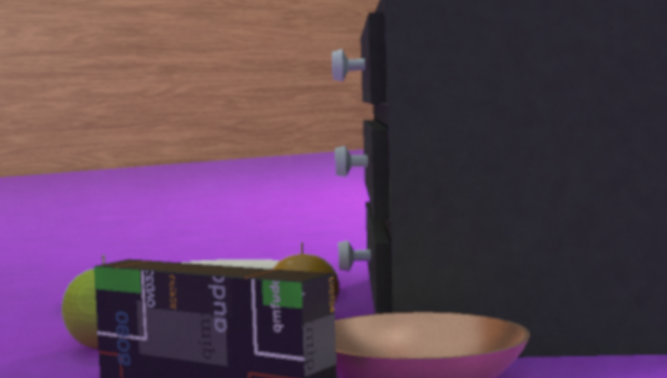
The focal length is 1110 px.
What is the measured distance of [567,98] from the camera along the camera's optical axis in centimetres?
78.7

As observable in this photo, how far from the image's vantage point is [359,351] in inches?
30.09

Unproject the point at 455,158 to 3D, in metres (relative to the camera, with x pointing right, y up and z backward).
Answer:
(0.086, 0.021, -0.791)

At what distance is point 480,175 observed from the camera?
791 millimetres

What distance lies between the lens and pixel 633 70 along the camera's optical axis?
785 millimetres

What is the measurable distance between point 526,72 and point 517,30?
0.03 m

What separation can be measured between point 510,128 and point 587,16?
0.09m

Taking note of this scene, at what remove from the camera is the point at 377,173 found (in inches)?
32.04

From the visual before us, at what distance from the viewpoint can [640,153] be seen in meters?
0.79

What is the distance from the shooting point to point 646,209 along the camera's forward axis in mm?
793

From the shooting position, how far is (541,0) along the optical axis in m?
0.78

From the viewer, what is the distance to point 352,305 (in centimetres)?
101.6

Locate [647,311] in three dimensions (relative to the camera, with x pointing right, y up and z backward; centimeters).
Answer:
(22.0, -8.6, -79.9)

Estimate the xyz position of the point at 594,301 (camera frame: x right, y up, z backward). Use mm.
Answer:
(183, -79, -798)
